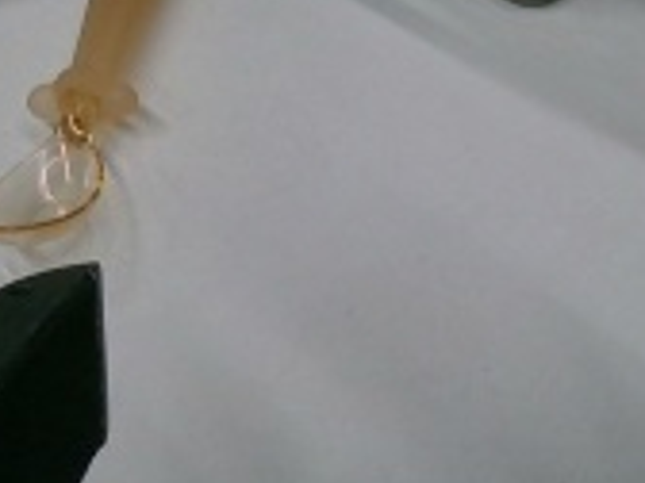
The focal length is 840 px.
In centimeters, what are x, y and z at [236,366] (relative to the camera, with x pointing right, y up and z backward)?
(-1.7, -2.4, -16.1)

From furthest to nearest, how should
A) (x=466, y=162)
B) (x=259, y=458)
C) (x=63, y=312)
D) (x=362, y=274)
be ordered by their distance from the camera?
(x=466, y=162)
(x=362, y=274)
(x=259, y=458)
(x=63, y=312)

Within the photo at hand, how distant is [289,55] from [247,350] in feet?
0.308

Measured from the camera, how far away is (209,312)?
0.556 ft

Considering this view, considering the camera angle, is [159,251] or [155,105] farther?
[155,105]

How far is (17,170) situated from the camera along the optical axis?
199 mm

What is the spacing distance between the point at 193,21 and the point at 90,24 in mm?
30

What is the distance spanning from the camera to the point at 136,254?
18.1 centimetres

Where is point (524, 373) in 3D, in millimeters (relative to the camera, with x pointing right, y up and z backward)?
(38, -25, -157)

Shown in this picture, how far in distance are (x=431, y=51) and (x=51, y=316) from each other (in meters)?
0.164

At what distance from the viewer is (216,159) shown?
199 mm

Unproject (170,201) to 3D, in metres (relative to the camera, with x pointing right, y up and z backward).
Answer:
(-0.034, 0.009, -0.190)

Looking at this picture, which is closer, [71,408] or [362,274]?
[71,408]

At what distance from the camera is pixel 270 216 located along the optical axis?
0.186 meters

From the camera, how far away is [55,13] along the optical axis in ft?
0.797

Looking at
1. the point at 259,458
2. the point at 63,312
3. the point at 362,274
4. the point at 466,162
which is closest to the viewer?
the point at 63,312

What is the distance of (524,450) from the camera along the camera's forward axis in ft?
0.480

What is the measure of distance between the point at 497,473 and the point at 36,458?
9.1 centimetres

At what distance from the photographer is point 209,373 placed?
0.524 feet

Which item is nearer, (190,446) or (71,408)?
(71,408)

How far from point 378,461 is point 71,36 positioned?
0.154 meters

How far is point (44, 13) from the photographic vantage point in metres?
0.243

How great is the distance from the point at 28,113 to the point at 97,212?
0.043 metres
